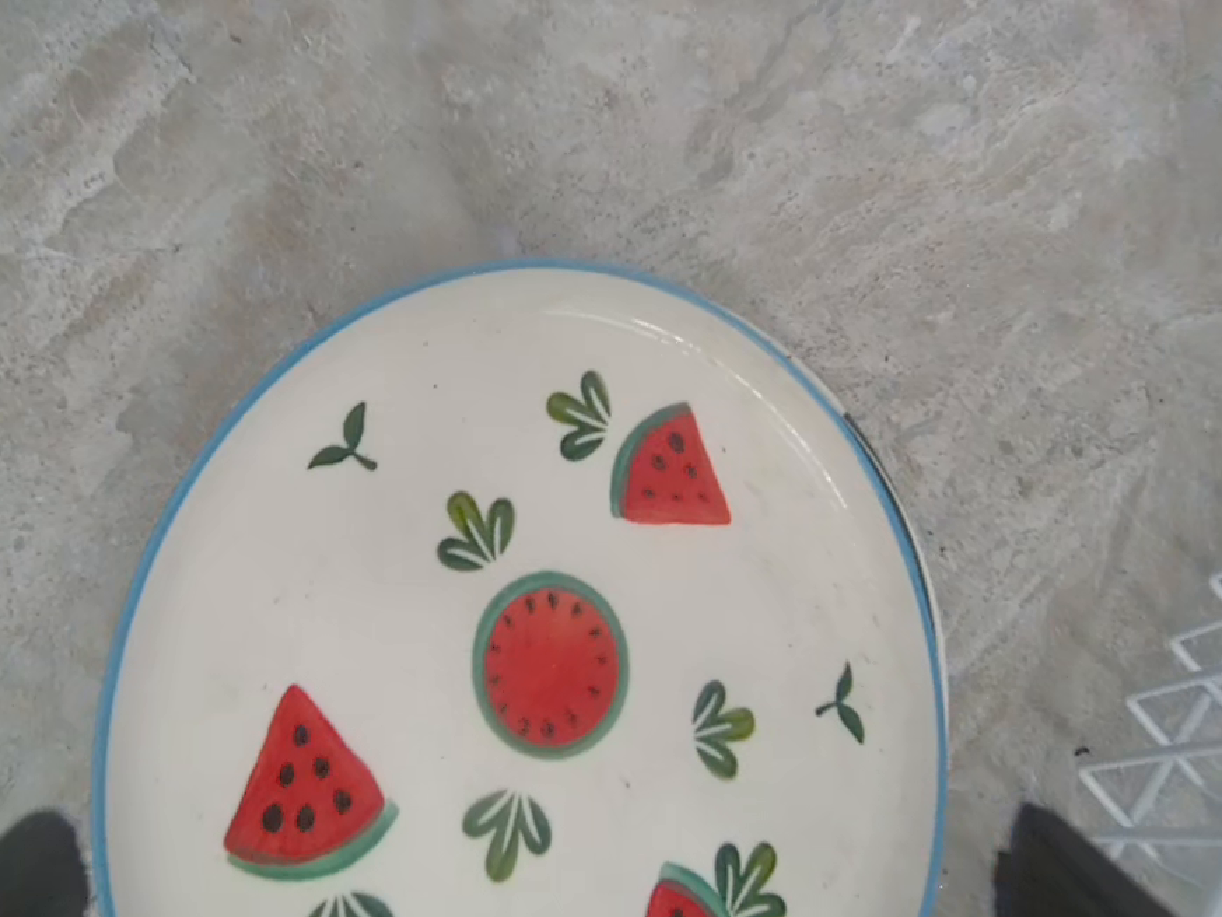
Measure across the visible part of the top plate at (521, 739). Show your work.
Real size ≈ 20.9 cm
Edge pixels: (104, 702), (942, 702)
Size in pixels = 942 − 104 = 838 px
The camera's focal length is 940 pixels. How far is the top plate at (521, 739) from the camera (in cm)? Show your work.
Depth = focal length × real size ÷ size in pixels = 940 × 20.9 ÷ 838 = 23.4 cm
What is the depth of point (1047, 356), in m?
0.329
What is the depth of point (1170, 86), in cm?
37.2
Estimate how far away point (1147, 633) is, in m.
0.316
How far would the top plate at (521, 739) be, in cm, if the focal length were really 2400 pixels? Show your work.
Depth = focal length × real size ÷ size in pixels = 2400 × 20.9 ÷ 838 = 59.9 cm
